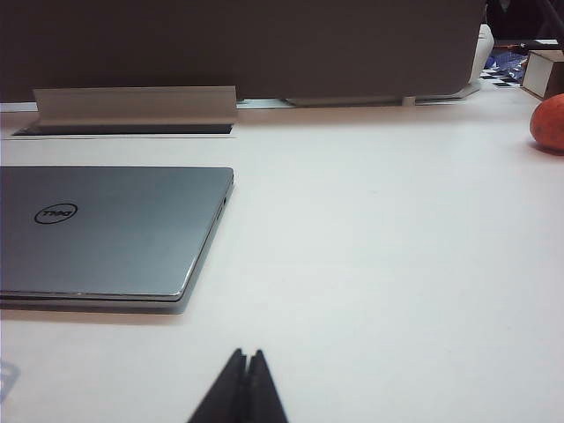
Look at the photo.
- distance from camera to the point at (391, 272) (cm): 34.8
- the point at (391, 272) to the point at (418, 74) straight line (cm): 49.6
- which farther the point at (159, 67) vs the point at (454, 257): point at (159, 67)
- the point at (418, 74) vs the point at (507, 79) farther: point at (507, 79)
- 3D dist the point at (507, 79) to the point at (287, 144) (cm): 61.4
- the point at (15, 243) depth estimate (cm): 36.5
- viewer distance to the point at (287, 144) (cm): 61.3
